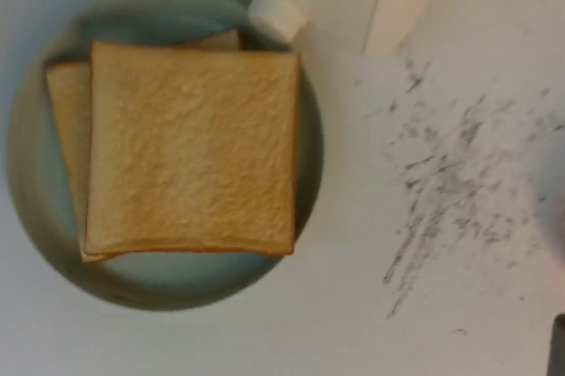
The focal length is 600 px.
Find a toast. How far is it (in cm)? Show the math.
Position in the image: (194, 137)
Edge pixels: (91, 147), (294, 154)
Apparent size = sqrt((294 - 91)^2 + (154 - 147)^2) = 203 px
Physical size: about 11.6 cm
Distance = focal length * physical size / apparent size = 600 * 11.6 / 203 = 34.3 cm
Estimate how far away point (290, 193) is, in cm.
34.7
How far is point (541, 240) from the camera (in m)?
0.39
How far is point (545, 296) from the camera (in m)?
0.39
